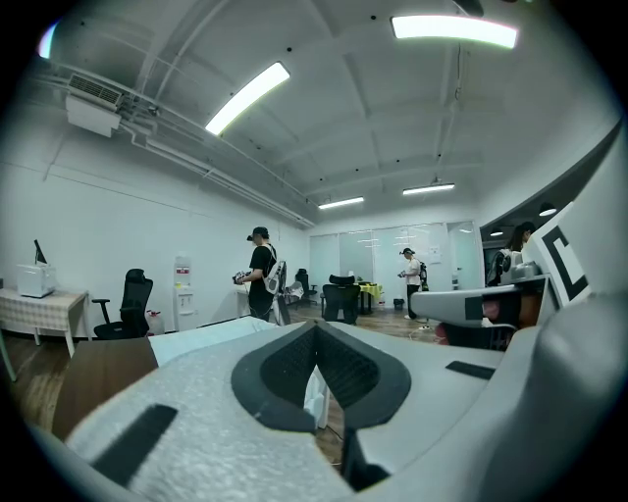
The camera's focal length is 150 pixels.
Input: Which of point (x=265, y=242) and point (x=360, y=233) is at the front, depth-wise?
Output: Point (x=265, y=242) is in front.
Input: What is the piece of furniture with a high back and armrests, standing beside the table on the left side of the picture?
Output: A black office chair
Input: Find the distance between point (x=419, y=140) and the camera. No need to be exact.
Output: 8 ft.
Input: Tell me the distance from the camera to the tablecloth near (x=212, y=335). No need to be exact.
Output: That's 2 ft.
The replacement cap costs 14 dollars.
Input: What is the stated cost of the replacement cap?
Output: 14 dollars
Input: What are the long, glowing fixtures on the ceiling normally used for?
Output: They are normally used to illuminate the room.
Input: depth from camera for point (x=207, y=258)
No need to be exact.
Output: I'd say 8 ft.
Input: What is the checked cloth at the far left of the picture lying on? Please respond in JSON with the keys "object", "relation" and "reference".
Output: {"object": "checked cloth", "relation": "on", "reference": "table"}
